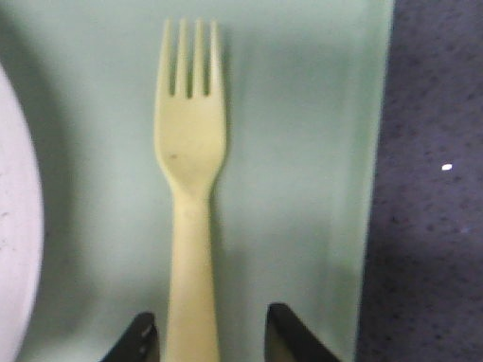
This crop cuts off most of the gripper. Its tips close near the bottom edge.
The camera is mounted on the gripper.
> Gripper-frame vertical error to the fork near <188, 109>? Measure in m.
0.049 meters up
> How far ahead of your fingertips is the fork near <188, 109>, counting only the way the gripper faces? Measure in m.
0.068 meters
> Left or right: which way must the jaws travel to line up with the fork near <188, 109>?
Left
